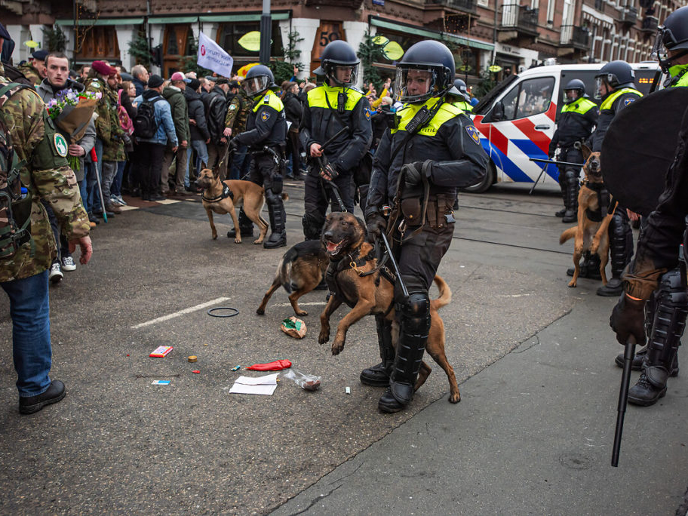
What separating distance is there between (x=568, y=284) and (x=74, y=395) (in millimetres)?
4893

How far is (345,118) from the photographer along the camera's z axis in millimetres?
6025

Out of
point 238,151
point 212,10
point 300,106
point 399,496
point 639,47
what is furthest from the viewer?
point 639,47

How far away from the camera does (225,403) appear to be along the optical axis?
3711 mm

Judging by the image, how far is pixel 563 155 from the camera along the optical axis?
1000 centimetres

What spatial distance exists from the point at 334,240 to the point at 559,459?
1.69 m

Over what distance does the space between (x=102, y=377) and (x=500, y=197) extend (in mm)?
10189

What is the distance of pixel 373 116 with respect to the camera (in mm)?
7068

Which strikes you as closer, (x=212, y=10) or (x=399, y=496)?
(x=399, y=496)

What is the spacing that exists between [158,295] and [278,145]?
116 inches

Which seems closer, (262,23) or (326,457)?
(326,457)

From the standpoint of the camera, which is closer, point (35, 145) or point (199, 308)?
point (35, 145)

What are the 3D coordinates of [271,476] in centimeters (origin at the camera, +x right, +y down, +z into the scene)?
(-34, 104, 296)

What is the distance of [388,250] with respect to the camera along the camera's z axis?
360 centimetres

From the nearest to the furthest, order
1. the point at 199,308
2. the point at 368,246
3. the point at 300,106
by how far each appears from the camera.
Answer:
the point at 368,246
the point at 199,308
the point at 300,106

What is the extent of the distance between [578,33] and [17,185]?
40.5 metres

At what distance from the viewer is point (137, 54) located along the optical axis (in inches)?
1051

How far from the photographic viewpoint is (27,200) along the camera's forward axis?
10.7ft

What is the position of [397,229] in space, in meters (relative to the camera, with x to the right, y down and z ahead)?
(0.33, -0.17, 3.71)

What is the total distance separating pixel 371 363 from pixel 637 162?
2.42m

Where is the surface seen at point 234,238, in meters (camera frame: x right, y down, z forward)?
(-1.49, -0.27, 8.42)

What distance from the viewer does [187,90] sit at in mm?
11390

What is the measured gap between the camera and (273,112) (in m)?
7.71
